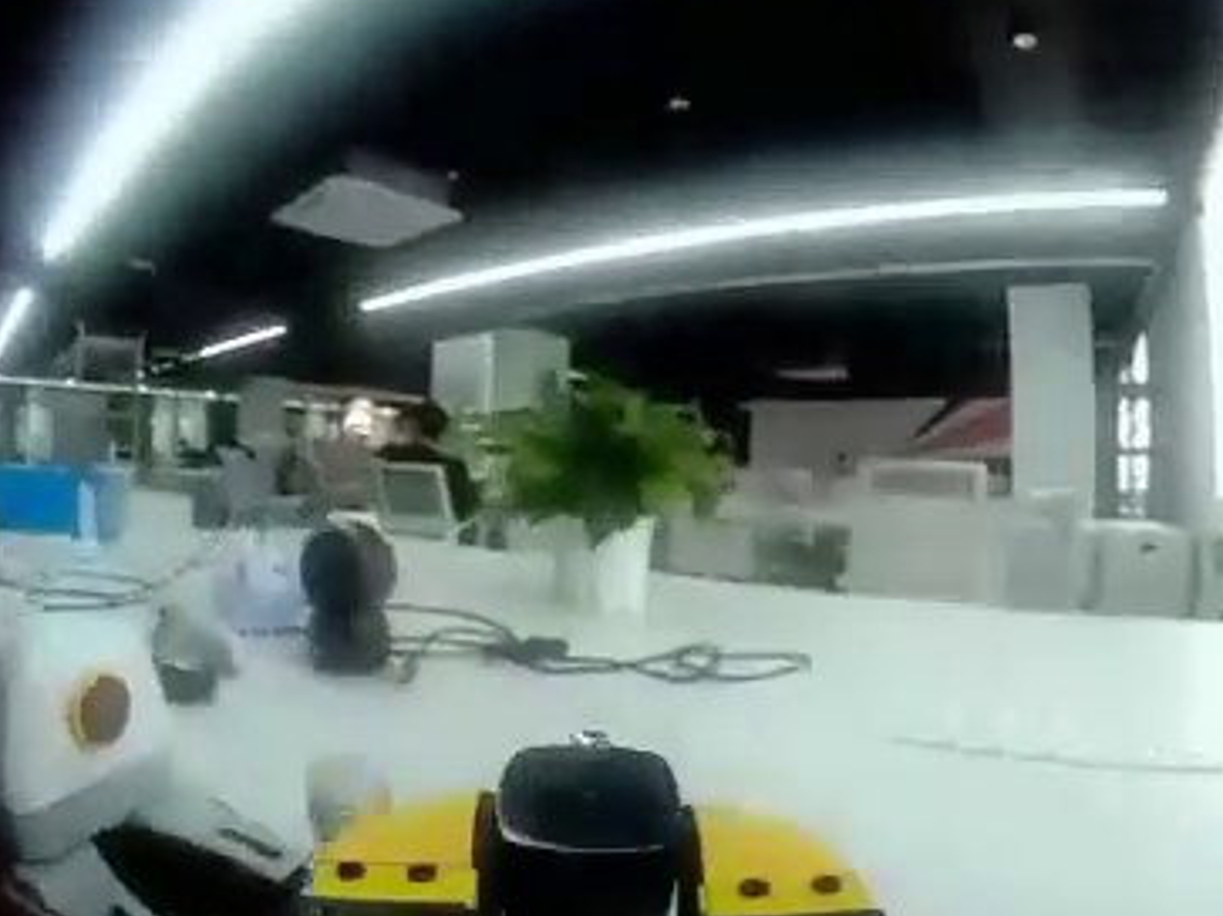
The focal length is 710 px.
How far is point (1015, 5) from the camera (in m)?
1.97
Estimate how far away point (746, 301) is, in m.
5.31
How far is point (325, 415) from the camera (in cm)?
507.5
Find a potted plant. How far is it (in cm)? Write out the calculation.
Pixel: (608, 456)
Edge pixels: (503, 414), (654, 521)
Span in the image = sqrt((654 - 503)**2 + (521 - 414)**2) = 185 px
Real span ~ 25.5 cm
Depth = focal length * real span / span in the image = 710 * 25.5 / 185 = 97.9 cm
